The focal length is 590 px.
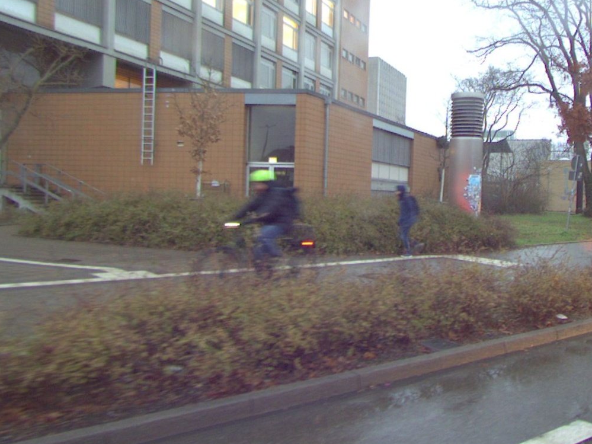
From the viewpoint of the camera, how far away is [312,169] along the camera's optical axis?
72.7ft

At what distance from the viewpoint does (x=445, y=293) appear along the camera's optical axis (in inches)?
252

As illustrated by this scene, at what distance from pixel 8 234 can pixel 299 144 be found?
9.80 m

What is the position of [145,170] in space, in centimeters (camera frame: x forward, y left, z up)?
(2413, 595, 199)

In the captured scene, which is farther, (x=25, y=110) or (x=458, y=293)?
(x=25, y=110)

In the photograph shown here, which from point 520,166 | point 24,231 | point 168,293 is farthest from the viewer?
point 520,166

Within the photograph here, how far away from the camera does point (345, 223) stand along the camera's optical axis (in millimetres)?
14052

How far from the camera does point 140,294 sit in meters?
5.27

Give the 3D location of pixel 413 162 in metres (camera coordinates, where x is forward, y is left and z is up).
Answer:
(32.11, -6.54, 3.16)

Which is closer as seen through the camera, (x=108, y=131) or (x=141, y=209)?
(x=141, y=209)

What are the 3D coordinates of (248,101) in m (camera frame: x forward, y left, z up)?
(22.37, 1.77, 4.38)

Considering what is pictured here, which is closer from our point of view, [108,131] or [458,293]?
[458,293]

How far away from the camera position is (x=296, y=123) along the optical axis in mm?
21656

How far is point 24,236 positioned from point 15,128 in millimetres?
11932

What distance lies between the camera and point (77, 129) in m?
25.2

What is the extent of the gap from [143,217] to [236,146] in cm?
828

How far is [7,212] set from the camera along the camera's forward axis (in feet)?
66.1

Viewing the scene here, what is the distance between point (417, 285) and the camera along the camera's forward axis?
23.4 feet

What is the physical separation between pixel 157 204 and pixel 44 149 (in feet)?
41.1

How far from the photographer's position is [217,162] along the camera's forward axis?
2299cm

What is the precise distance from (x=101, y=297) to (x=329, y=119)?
18.8 metres

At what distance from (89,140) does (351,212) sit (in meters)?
14.6

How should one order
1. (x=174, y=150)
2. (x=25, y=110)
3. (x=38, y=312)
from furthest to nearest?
(x=174, y=150) → (x=25, y=110) → (x=38, y=312)
